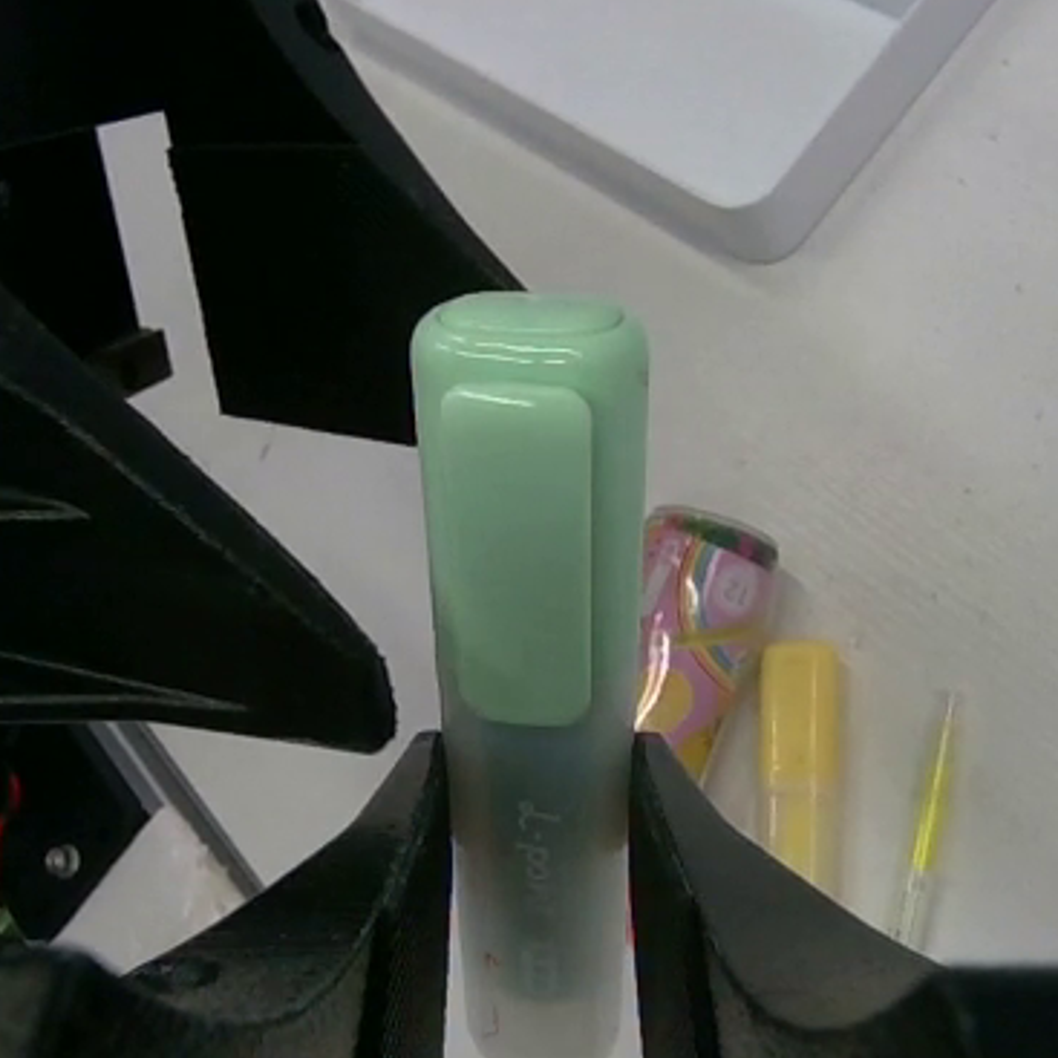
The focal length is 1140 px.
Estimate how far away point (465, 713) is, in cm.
12.6
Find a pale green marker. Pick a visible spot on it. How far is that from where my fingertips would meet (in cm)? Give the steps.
Where the fingertips would meet: pixel (545, 737), depth ≈ 14.9 cm
Pale green marker: pixel (534, 615), depth ≈ 11.7 cm
Forward = object depth - fingertip depth = 11.7 - 14.9 = -3.2 cm
Right of the fingertips ≈ -0.1 cm
Down from the fingertips ≈ -1.6 cm
Distance = √(forward² + right² + down²) = √((-3.2)² + (-0.1)² + (-1.6)²) = 3.6 cm
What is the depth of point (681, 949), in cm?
8.8
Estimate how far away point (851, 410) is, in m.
0.370
